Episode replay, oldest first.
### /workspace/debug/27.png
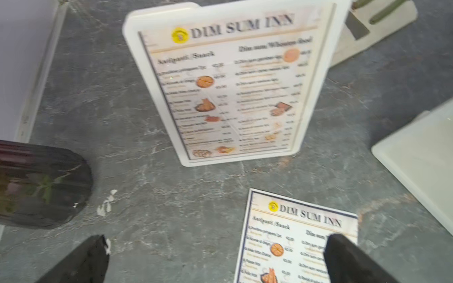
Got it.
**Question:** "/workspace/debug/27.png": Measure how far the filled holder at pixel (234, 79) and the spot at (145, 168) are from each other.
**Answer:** 208 mm

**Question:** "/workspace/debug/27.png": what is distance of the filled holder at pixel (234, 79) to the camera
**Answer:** 209 mm

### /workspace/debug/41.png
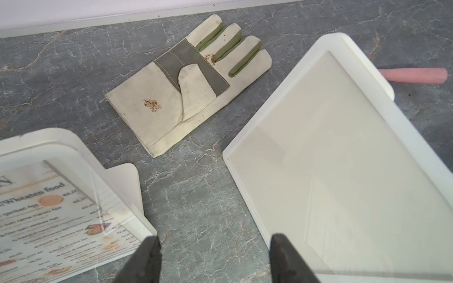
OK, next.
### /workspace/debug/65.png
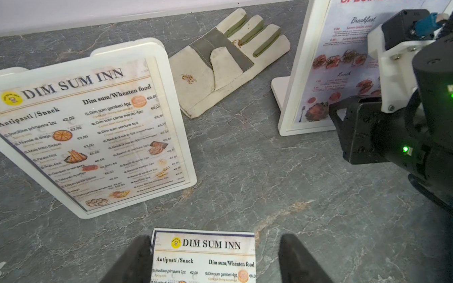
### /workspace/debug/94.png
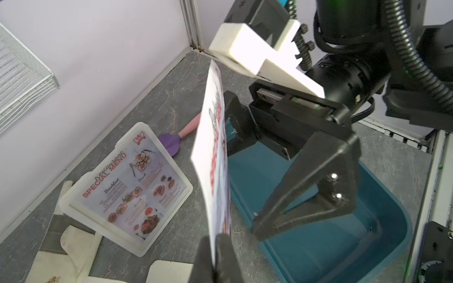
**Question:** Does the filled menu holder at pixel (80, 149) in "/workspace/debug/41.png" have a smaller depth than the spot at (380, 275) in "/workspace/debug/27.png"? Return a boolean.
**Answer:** false

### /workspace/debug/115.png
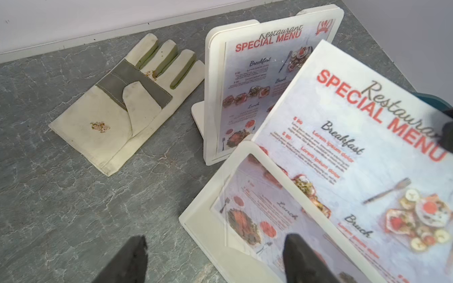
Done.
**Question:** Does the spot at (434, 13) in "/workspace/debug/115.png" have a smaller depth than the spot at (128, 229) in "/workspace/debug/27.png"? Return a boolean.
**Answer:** false

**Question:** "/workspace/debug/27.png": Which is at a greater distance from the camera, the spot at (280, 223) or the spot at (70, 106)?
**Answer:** the spot at (70, 106)

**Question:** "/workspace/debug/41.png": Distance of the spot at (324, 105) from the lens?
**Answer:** 171 mm

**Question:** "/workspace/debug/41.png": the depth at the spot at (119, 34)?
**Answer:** 383 mm

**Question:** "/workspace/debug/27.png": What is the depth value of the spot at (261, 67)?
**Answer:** 202 mm

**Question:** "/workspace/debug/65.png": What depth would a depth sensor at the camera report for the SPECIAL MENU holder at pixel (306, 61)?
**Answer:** 278 mm

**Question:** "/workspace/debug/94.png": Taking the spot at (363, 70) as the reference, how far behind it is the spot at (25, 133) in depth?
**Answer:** 300 mm

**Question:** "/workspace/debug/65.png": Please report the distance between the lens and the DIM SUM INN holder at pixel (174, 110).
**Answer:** 228 mm

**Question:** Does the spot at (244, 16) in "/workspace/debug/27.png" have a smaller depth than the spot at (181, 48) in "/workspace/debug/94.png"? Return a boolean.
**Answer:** true

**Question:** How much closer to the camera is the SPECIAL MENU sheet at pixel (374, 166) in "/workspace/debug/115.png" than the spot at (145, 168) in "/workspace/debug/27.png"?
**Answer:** 199 mm

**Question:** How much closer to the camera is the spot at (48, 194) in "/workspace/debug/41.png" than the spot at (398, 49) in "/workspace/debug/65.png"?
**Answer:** 72 mm

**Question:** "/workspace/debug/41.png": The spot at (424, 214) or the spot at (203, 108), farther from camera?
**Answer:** the spot at (203, 108)

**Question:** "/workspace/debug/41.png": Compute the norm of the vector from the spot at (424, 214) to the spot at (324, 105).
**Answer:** 84 mm

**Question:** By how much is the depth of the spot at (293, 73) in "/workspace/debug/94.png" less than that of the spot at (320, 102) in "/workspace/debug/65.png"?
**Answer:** 186 mm

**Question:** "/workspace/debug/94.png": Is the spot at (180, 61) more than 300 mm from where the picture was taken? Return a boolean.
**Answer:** true

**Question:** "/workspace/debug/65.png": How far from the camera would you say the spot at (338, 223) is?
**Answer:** 345 mm

